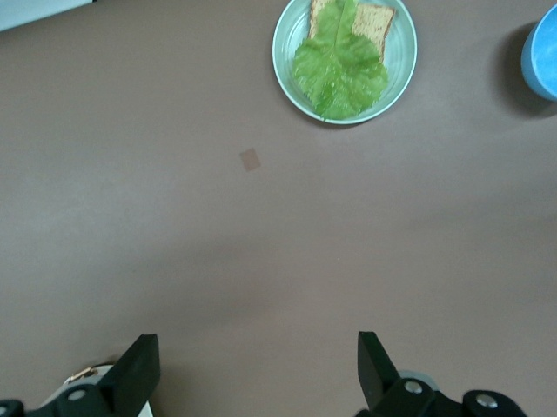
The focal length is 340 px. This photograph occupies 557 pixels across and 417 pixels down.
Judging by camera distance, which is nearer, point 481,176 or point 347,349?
point 481,176

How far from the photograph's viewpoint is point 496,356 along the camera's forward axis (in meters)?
0.523

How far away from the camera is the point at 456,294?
0.515 metres

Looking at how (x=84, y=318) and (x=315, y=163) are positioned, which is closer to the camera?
(x=315, y=163)

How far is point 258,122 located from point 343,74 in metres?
0.136

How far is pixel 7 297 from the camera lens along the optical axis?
1.765 feet

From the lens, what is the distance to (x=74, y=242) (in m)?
0.525

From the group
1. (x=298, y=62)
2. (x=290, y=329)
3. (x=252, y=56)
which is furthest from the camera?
(x=290, y=329)

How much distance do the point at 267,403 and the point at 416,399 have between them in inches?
20.39

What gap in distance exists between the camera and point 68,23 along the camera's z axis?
49.2 cm

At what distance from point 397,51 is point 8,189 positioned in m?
0.622

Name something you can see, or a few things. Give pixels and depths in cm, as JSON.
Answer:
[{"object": "green plate", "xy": [400, 52], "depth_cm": 47.4}]

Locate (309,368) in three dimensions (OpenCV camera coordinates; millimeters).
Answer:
(45, 250, 535)

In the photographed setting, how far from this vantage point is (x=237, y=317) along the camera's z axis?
52.9 cm

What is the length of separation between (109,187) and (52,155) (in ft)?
0.325

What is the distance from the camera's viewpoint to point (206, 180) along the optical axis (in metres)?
0.509

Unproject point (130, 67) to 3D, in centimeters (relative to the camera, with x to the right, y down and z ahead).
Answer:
(-22.2, -21.5, 49.5)

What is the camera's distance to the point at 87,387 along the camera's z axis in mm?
108
